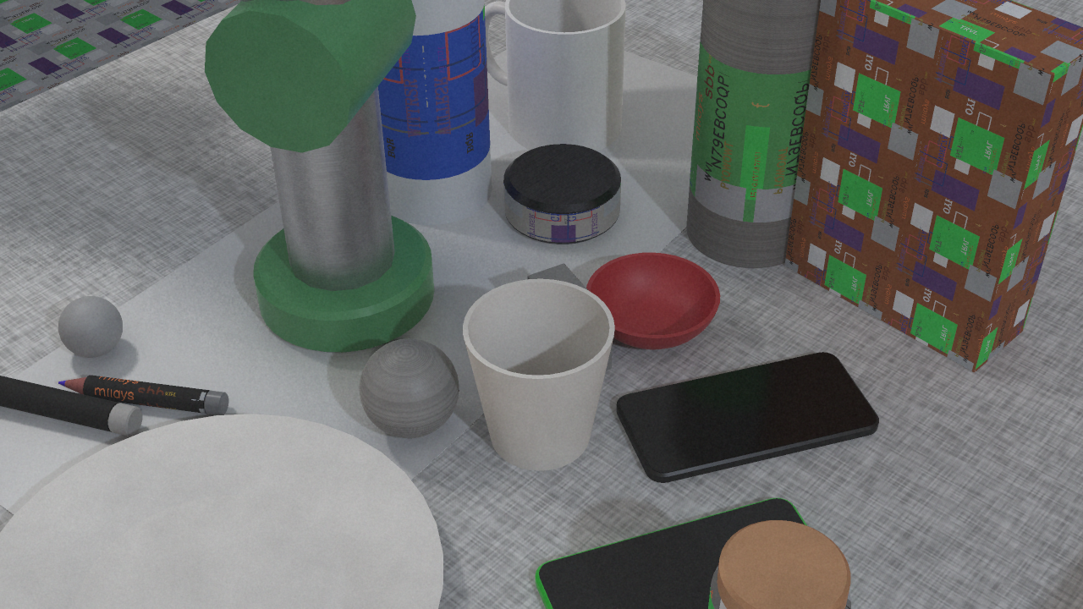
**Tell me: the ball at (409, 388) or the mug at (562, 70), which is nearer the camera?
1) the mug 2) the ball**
2)

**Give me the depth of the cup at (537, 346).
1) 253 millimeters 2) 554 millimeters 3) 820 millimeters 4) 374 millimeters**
3)

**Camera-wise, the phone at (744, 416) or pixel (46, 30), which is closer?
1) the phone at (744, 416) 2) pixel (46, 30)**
1)

